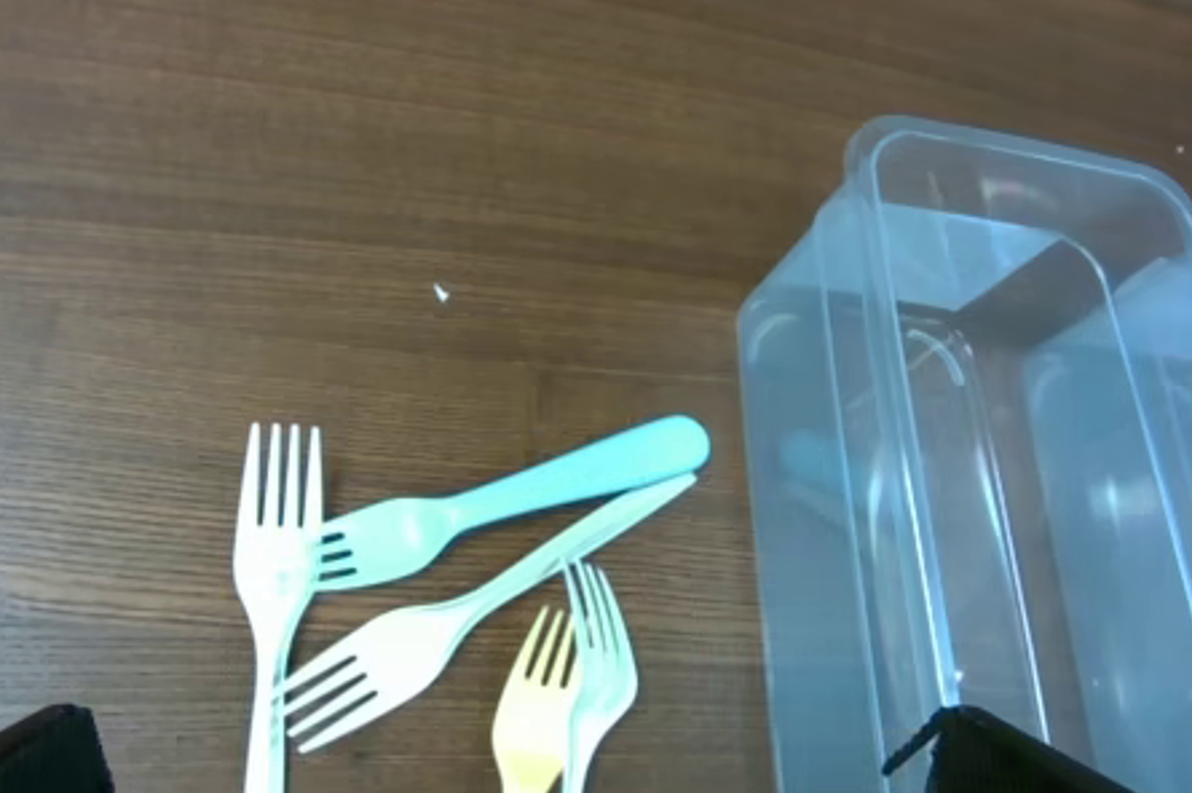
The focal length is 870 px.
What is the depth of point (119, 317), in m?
0.29
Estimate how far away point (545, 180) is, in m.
0.35
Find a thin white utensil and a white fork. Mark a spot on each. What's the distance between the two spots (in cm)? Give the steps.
Thin white utensil: at (368, 676), depth ≈ 26.9 cm
White fork: at (279, 529), depth ≈ 27.7 cm
Difference across the image ≈ 5.4 cm
Depth difference = 27.7 − 26.9 = 0.8 cm
Straight-line distance = √(difference across the image² + depth difference²) = √(5.4² + 0.8²) = 5.5 cm
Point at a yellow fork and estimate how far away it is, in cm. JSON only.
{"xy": [534, 711], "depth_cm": 27.5}
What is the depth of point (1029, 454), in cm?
36.1
